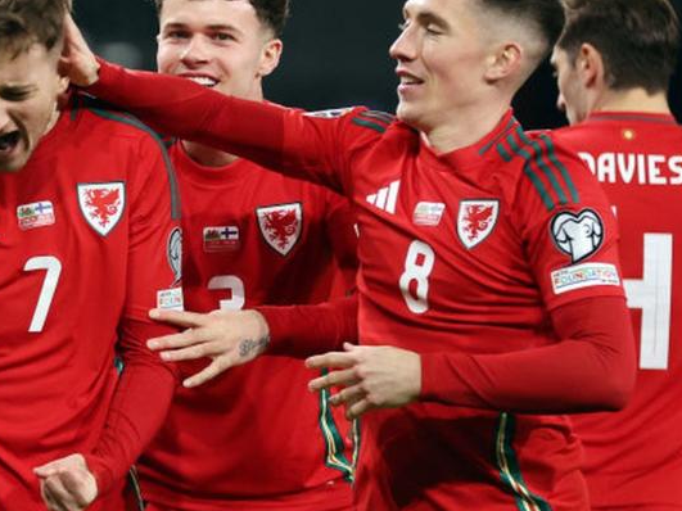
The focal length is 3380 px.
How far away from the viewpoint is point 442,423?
8.07m

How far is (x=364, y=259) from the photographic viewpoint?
846 centimetres

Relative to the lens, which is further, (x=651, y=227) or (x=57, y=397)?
(x=651, y=227)

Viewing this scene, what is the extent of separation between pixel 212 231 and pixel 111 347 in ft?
4.93

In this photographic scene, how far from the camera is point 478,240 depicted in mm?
7992

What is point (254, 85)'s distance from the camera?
33.1 ft

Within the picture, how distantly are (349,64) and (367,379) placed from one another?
39352 millimetres

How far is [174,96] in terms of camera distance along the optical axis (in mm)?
8714

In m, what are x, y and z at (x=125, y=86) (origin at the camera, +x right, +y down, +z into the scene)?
(-0.55, -0.43, 8.57)

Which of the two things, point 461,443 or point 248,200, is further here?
point 248,200

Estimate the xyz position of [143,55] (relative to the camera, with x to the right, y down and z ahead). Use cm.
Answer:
(-287, -289, 4900)

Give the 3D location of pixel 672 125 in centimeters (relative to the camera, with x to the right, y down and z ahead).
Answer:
(96, -38, 984)

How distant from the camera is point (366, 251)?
8.43 m

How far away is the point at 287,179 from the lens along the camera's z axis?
387 inches

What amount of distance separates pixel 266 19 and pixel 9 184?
7.30 feet

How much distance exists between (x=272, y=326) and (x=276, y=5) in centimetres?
161

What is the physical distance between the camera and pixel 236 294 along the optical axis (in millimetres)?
9745

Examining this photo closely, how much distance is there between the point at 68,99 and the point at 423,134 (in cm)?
89

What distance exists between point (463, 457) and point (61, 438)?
0.96 meters

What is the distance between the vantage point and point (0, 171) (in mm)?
8085
